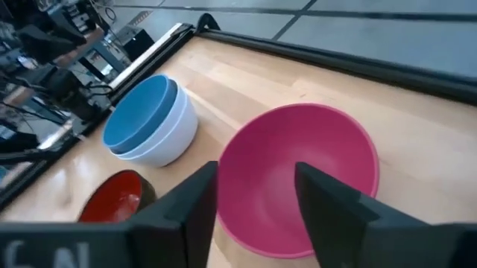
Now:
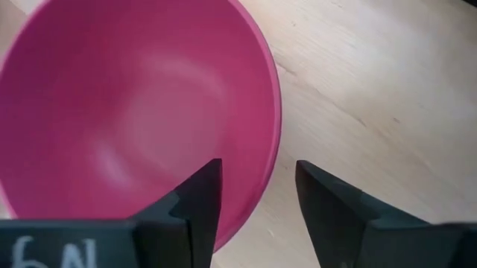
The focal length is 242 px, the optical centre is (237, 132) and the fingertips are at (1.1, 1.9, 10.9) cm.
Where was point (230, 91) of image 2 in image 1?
[340, 163]
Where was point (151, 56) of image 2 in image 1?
[294, 148]
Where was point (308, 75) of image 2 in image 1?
[400, 167]
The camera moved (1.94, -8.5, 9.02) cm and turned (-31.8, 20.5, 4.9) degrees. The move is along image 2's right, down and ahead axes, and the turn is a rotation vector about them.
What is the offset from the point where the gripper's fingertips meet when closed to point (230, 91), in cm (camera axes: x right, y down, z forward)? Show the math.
In image 1: (340, 163)
Lens distortion: small
Corrected for the turn = (340, 163) rotated by (31.8, -20.5, -4.9) degrees = (247, 18)
Parallax in y = 18 − 91 = -73 px
Pixels from centre = 18 − 132 = -114 px
Depth = (focal length × move down − pixels from centre × move ahead) / parallax = (242 × (-8.5) − (-114) × 9.02) / (-73) = (-2057 − (-1028.28)) / (-73) = -1028.72 / (-73) = 14.1 cm
Right of the camera = (x − centre x) × depth / focal length = (230 − 237) × 14.1 / 242 = -0.4 cm
Down from the camera = (y − centre y) × depth / focal length = (91 − 132) × 14.1 / 242 = -2.4 cm
Offset = (right, down, depth) − fingertips = (-0.4, -2.4, 14.1) − (1.1, 1.9, 10.9) = (-1.5, -4.3, 3.2) cm
If I closed now, would that point be between the fingertips? no
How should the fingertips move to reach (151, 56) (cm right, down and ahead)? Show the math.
In image 1: (294, 148)
Lens distortion: small
Corrected for the turn = (294, 148) rotated by (31.8, -20.5, -4.9) degrees = (200, 1)
Parallax in y = 1 − 56 = -55 px
Pixels from centre = 1 − 132 = -131 px
Depth = (focal length × move down − pixels from centre × move ahead) / parallax = (242 × (-8.5) − (-131) × 9.02) / (-55) = (-2057 − (-1181.62)) / (-55) = -875.38 / (-55) = 15.9 cm
Right of the camera = (x − centre x) × depth / focal length = (151 − 237) × 15.9 / 242 = -5.7 cm
Down from the camera = (y − centre y) × depth / focal length = (56 − 132) × 15.9 / 242 = -5.0 cm
Offset = (right, down, depth) − fingertips = (-5.7, -5.0, 15.9) − (1.1, 1.9, 10.9) = (-6.8, -6.9, 5.0) cm
If I closed now, would that point be between the fingertips? no
